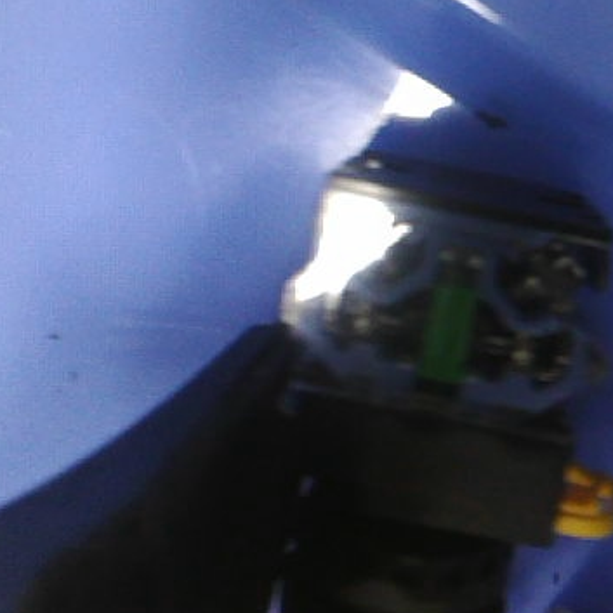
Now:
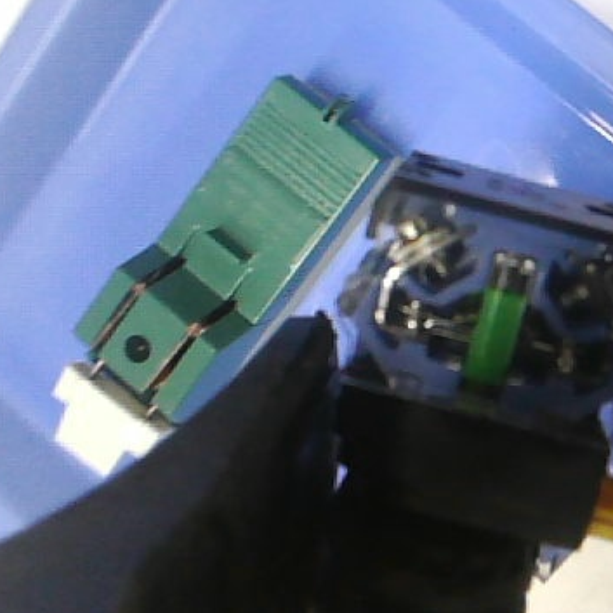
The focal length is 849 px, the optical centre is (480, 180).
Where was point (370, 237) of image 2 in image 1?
moved
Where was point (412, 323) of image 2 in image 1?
moved
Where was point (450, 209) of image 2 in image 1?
moved
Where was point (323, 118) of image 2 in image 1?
out of view
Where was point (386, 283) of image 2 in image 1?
moved
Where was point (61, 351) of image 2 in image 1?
out of view
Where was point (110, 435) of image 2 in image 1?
out of view
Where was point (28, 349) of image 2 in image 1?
out of view
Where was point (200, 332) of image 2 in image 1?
out of view
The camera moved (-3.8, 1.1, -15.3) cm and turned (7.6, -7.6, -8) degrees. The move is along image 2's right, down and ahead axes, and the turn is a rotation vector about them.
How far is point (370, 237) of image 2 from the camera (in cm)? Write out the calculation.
Match in image 1: it moved, so can't triangulate
Estimated depth: about 10.6 cm
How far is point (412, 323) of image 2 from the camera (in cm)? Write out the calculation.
Match in image 1: it moved, so can't triangulate
Estimated depth: about 10.5 cm
